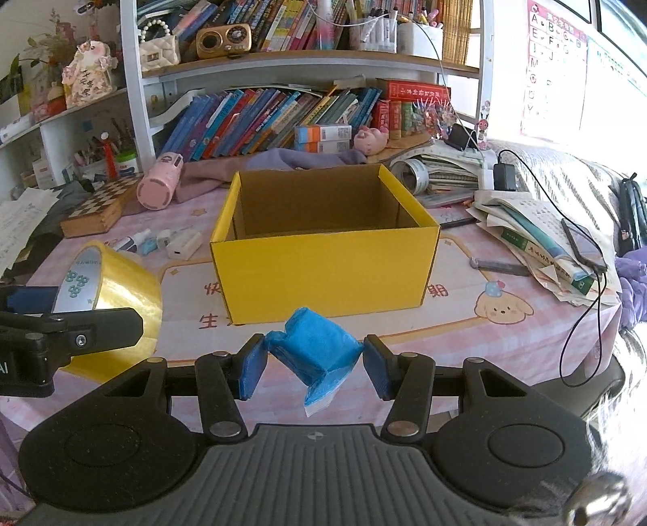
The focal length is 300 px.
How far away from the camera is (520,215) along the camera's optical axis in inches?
18.77

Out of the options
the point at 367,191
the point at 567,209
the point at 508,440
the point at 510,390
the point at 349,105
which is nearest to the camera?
the point at 508,440

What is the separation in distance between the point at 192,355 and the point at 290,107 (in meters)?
0.700

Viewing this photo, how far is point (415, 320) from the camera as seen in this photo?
0.361m

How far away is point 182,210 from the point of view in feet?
2.065

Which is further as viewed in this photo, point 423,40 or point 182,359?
point 423,40

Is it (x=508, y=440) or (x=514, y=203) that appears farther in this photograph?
(x=514, y=203)

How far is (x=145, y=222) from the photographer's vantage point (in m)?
0.597

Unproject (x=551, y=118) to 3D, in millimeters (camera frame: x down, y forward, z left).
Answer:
(-728, 972, -1149)

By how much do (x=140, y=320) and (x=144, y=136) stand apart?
0.745m

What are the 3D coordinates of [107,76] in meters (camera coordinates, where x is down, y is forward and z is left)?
(-0.516, 0.541, 0.549)

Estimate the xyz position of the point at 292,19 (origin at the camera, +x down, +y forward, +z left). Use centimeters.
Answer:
(-66.2, 59.6, 5.3)

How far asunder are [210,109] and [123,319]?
0.792 metres

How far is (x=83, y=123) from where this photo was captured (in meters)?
0.817

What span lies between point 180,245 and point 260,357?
404mm

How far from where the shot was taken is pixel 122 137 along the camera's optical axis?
81.7cm

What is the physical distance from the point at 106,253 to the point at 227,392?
116 millimetres

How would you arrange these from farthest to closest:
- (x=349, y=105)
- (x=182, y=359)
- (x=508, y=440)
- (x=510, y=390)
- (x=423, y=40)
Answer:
(x=349, y=105)
(x=423, y=40)
(x=182, y=359)
(x=510, y=390)
(x=508, y=440)

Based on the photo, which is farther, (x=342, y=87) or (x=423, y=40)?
(x=342, y=87)

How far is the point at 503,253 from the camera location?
472 millimetres

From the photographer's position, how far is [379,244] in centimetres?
30.9

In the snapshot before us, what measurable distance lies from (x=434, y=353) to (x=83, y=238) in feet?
2.425

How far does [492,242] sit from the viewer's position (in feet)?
1.647
